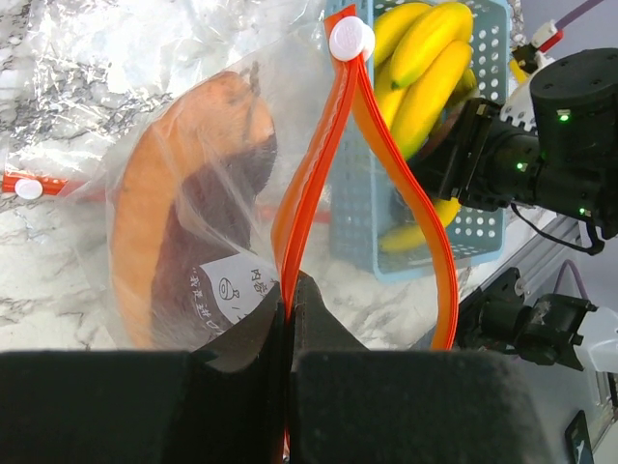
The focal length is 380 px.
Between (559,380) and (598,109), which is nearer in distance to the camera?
(598,109)

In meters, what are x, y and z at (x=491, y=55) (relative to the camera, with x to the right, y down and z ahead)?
(0.204, -0.206, 0.427)

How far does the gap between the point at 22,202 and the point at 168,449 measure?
318 mm

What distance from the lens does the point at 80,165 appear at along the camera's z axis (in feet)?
0.950

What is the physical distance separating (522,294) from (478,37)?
0.416 meters

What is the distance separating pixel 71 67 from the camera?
281 millimetres

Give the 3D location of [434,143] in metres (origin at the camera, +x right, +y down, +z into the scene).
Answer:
(0.115, -0.088, 0.356)

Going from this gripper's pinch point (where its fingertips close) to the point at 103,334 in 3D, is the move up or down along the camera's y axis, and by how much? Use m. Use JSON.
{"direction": "down", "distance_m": 0.062}

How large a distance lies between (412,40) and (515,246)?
16.66 inches

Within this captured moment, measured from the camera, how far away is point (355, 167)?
0.355 metres

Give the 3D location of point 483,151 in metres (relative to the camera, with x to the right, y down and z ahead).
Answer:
(0.153, -0.077, 0.337)

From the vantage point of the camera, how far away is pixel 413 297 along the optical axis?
1.642 feet

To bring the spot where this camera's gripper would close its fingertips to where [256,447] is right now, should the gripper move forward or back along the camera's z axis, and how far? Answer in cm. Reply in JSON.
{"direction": "back", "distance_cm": 8.7}

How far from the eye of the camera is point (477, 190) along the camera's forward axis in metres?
0.356

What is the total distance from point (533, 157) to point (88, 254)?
1.210ft

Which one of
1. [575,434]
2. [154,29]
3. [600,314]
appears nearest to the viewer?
[154,29]

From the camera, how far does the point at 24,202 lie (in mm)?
273

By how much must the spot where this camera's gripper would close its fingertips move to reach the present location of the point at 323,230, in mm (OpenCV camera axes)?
(20, -26, 266)

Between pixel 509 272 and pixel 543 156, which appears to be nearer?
pixel 543 156

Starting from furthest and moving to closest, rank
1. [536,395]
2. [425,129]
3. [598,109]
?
[536,395]
[425,129]
[598,109]

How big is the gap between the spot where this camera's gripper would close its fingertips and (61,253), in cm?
23.2

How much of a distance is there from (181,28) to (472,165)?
28.1 cm

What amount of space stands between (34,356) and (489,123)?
36.7 centimetres

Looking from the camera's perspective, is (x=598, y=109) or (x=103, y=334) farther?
(x=103, y=334)

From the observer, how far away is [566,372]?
0.730 m

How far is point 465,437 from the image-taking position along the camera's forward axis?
0.029 m

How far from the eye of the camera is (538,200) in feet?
1.037
